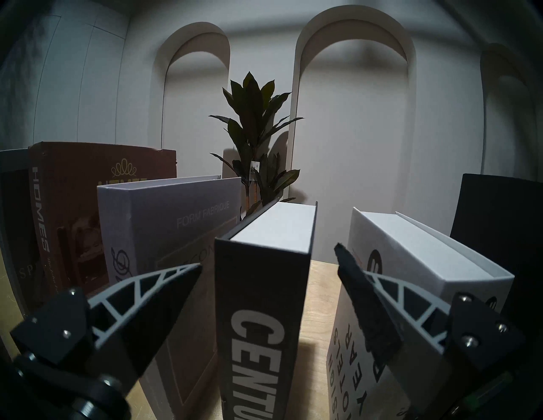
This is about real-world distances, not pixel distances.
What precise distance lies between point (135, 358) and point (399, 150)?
66.57 inches

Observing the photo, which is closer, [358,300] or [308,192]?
[358,300]

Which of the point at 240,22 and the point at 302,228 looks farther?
the point at 240,22

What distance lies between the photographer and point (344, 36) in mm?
1327

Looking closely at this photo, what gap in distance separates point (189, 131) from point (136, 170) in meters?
1.815

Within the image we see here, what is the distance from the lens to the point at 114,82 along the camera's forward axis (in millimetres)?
1661

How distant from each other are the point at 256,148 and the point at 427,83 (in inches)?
46.04

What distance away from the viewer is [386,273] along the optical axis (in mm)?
121

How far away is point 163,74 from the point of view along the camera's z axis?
1.743 metres

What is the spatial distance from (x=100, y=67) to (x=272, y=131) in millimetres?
1749

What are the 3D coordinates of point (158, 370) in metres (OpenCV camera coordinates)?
(-0.081, 0.116, 0.130)

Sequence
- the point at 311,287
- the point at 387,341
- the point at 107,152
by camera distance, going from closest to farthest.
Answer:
the point at 387,341 → the point at 107,152 → the point at 311,287

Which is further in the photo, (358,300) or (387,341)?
(358,300)

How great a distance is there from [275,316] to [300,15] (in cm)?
181.9

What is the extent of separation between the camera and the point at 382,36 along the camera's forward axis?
1.246 meters

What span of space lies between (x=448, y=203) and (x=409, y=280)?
152.9 centimetres

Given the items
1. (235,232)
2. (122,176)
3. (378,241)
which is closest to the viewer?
(235,232)

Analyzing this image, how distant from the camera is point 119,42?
5.105ft

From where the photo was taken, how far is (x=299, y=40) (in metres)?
1.288

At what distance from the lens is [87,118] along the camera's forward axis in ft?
4.921

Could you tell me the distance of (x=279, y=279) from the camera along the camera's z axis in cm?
9.4

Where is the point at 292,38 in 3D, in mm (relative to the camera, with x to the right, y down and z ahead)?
(166, -1189, 1266)

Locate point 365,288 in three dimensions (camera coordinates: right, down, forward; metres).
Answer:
(0.039, 0.031, 0.080)
